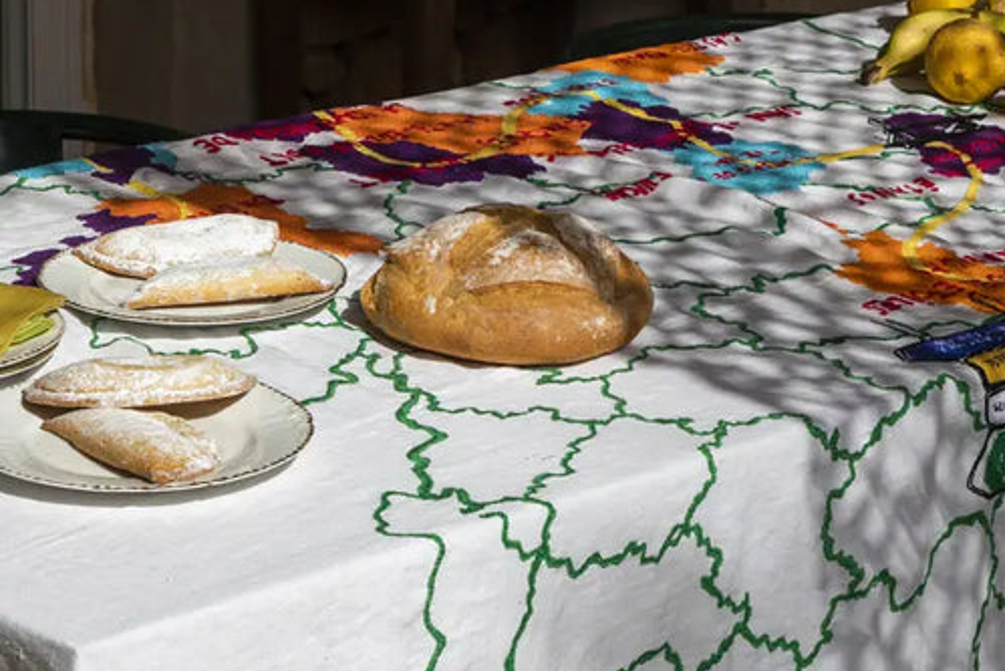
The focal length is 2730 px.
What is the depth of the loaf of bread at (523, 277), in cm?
194.0
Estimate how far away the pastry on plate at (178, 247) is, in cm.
208.4
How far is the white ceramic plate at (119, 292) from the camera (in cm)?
202.1
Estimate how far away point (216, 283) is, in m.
2.012
